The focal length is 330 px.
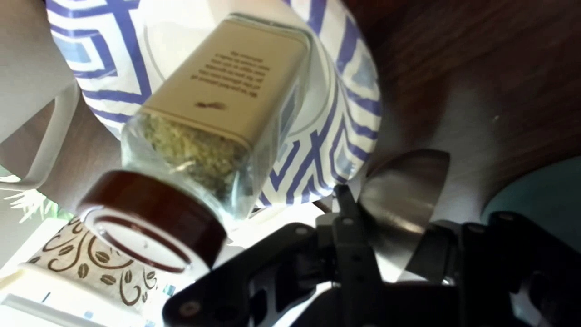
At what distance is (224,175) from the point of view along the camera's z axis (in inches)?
3.81

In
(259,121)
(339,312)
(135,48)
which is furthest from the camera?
(135,48)

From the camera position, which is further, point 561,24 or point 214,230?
point 561,24

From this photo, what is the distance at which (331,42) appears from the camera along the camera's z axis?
4.29 inches

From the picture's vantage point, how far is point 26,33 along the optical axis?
178mm

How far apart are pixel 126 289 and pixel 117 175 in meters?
0.144

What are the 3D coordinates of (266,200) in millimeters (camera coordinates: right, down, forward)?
(-16, 21, 198)

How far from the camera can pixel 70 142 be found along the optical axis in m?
0.312

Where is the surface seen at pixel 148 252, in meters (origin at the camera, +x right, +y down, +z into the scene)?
(-0.042, 0.026, 0.097)

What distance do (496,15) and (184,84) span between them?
0.114 meters

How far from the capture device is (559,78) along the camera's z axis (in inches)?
5.18

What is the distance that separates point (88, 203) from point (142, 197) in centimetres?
1.5

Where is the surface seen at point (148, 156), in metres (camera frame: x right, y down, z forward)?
(-0.042, -0.003, 0.098)

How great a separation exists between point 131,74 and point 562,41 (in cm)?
18.6

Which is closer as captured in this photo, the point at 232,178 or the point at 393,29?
the point at 232,178

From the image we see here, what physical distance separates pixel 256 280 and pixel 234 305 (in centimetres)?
1.1

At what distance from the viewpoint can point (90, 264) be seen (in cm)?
19.7

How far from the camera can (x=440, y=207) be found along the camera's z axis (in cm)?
21.4

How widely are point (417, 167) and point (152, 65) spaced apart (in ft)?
0.457

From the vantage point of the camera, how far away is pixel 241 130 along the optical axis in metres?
0.102

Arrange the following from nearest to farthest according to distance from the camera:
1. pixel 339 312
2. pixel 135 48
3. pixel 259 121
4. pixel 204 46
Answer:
1. pixel 339 312
2. pixel 259 121
3. pixel 204 46
4. pixel 135 48

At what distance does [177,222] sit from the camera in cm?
8.7

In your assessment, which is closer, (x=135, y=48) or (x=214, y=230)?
(x=214, y=230)
